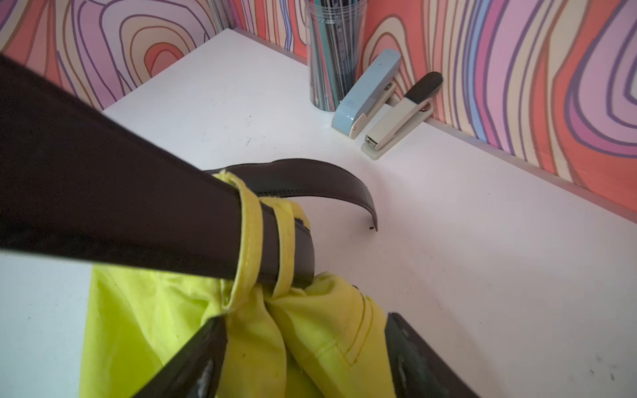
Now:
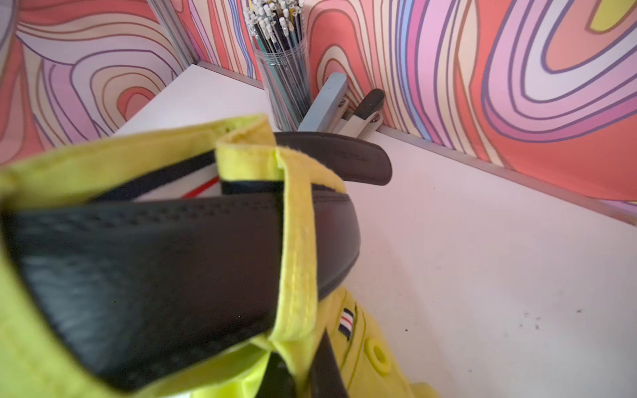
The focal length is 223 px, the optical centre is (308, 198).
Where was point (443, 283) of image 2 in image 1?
[493, 304]
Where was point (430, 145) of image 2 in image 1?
[484, 146]
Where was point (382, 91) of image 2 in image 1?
[440, 76]
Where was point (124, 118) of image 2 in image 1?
[150, 74]
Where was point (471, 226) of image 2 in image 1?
[532, 244]
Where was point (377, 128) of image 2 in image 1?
[425, 119]
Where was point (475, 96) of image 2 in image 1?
[559, 92]
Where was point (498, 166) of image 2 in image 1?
[566, 181]
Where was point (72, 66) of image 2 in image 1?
[103, 6]
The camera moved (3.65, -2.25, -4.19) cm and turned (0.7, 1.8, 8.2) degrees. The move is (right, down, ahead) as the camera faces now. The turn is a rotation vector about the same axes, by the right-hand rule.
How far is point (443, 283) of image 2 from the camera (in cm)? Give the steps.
In image 1: (493, 304)
Lens distortion: small, but non-square pixels can throw off triangulation
Depth ~ 30.8 cm
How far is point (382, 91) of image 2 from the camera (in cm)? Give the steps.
In image 1: (440, 76)
Lens distortion: small, but non-square pixels can throw off triangulation
Depth ~ 41.0 cm
